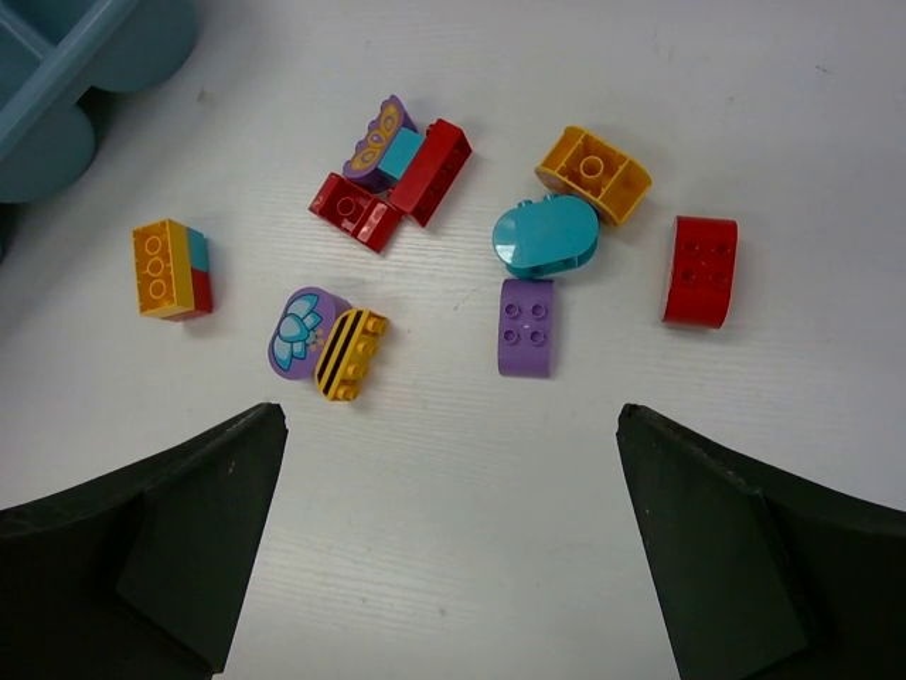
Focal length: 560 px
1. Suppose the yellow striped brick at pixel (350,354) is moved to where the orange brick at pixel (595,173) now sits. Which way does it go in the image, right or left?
right
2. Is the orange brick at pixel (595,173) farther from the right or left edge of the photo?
left
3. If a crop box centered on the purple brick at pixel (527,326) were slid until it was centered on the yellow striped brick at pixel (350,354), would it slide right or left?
left
